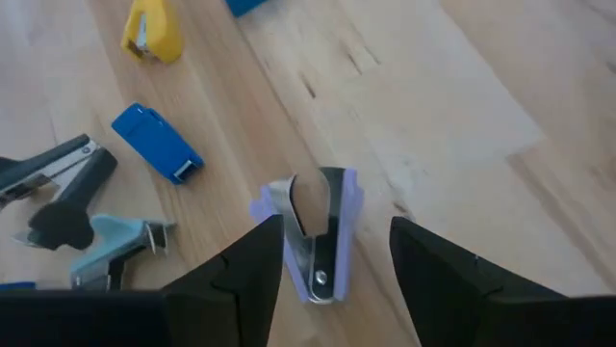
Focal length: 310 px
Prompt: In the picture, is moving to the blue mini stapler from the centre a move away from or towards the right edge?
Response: Away from

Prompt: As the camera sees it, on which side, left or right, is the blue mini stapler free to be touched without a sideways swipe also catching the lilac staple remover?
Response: Left

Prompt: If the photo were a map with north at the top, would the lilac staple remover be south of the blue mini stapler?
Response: Yes

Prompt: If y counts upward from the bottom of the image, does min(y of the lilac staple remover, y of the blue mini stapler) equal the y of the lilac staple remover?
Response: Yes

